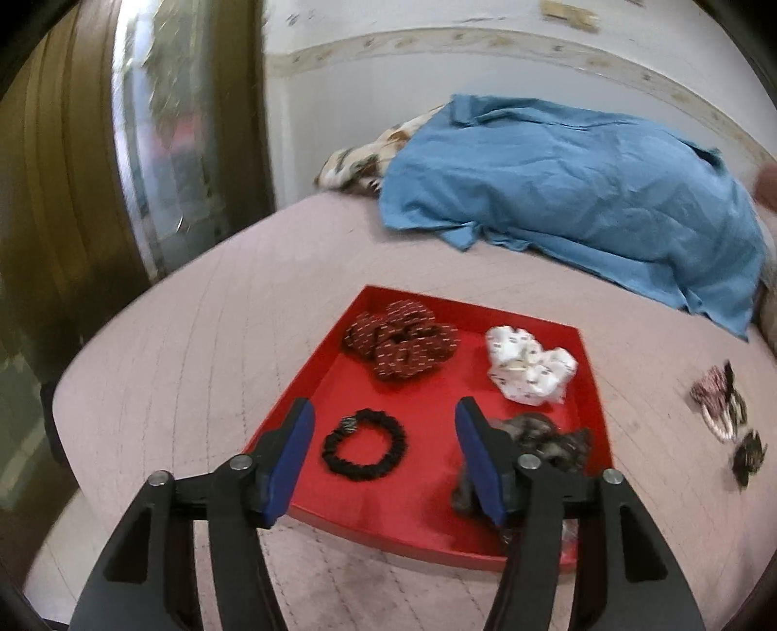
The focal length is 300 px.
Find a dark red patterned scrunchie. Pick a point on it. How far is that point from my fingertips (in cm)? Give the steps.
Where the fingertips would meet: pixel (385, 403), depth ≈ 13.1 cm
Dark red patterned scrunchie: pixel (406, 342), depth ≈ 25.4 cm
Ahead = object depth - fingertip depth = 25.4 - 13.1 = 12.3 cm
Right of the fingertips ≈ 1.7 cm
Down from the fingertips ≈ -2.0 cm
Straight-line distance = sqrt(ahead^2 + right^2 + down^2) = sqrt(12.3^2 + 1.7^2 + (-2.0)^2) = 12.6 cm
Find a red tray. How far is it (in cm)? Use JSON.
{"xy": [403, 513], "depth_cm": 16.2}
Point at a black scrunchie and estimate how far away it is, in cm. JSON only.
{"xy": [354, 472], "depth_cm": 17.9}
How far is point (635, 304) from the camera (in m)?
0.384
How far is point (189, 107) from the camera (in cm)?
58.5
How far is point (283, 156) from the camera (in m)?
1.012
